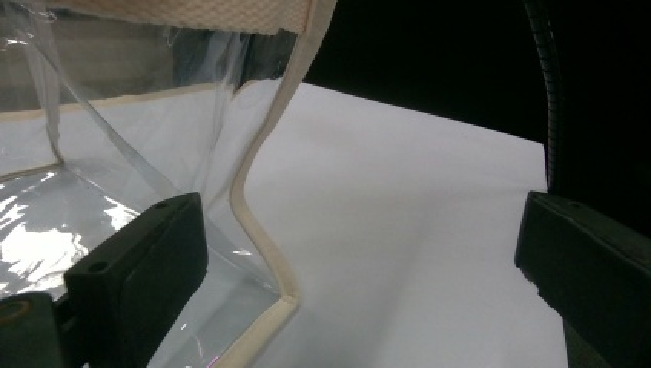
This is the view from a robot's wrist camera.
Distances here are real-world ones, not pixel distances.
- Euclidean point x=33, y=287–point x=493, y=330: 9.7 in
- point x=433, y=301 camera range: 7.9 in
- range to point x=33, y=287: 6.6 in
